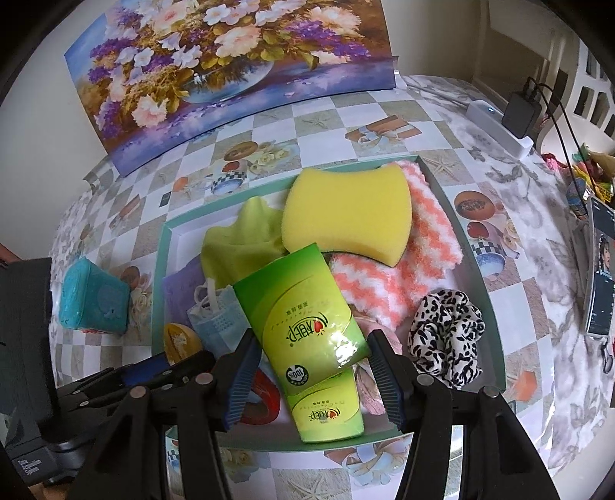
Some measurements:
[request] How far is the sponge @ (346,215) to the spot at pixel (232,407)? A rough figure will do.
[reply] 138 millimetres.
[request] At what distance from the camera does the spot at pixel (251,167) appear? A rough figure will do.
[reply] 279 millimetres.
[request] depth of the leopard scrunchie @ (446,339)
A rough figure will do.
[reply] 138 millimetres.
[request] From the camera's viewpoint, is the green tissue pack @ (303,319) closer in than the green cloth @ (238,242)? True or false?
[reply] True.
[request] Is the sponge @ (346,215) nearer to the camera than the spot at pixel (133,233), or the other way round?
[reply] The sponge @ (346,215).
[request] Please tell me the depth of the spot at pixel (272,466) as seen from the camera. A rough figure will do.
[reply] 152 millimetres.
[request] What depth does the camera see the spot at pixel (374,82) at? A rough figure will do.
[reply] 298 millimetres.
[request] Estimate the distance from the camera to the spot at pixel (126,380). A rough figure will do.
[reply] 129 millimetres.
